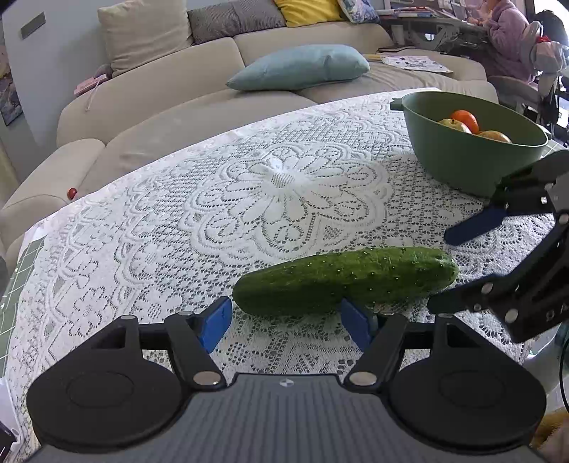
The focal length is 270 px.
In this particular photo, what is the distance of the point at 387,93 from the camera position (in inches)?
23.52

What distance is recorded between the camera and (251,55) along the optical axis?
1.063 metres

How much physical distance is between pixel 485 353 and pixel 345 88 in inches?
31.50

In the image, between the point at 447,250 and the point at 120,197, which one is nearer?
the point at 447,250

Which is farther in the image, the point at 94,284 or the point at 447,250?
the point at 94,284

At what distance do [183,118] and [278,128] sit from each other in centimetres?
37.0

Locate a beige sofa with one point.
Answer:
(171,107)

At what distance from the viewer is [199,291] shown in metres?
0.217

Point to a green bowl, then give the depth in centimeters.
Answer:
(462, 167), 21.5 centimeters

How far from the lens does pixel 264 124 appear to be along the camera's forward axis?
0.513 meters

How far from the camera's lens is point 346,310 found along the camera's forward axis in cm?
13.8

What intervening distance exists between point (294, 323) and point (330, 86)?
763mm

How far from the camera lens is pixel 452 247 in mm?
201

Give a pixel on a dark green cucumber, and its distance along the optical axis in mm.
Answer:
(344,281), 152 mm

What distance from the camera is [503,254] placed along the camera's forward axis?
181mm

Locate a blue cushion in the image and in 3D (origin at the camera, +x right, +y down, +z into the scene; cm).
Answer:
[302,68], at (4.9, -51.5, 68.9)

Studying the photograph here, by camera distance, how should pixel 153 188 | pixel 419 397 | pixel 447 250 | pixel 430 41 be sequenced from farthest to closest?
pixel 430 41 > pixel 153 188 > pixel 447 250 > pixel 419 397

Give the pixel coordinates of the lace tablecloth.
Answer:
(277,185)

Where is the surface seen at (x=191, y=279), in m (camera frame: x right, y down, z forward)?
(-0.086, 0.037, 0.229)

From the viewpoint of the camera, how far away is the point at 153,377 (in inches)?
2.12

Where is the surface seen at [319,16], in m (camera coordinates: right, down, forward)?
(0.186, -1.216, 1.080)

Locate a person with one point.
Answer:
(511, 39)

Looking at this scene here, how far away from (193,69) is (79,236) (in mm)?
1019
